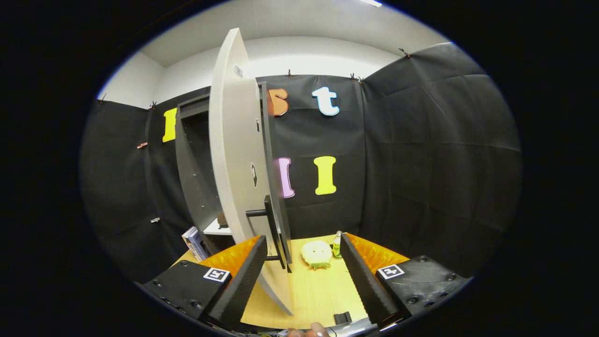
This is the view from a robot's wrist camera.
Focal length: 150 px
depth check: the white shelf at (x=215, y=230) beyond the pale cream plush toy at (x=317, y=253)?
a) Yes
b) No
b) No
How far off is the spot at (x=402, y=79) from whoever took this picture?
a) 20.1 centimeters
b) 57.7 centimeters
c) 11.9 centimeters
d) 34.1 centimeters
b) 57.7 centimeters
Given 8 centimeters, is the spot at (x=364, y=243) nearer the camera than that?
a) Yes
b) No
b) No
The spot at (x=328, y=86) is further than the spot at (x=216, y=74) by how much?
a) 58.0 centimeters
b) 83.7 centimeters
b) 83.7 centimeters
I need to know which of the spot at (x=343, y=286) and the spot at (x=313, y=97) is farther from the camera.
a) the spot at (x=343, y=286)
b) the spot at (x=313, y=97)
b) the spot at (x=313, y=97)
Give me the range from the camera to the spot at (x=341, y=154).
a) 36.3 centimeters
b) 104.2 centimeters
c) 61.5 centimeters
b) 104.2 centimeters
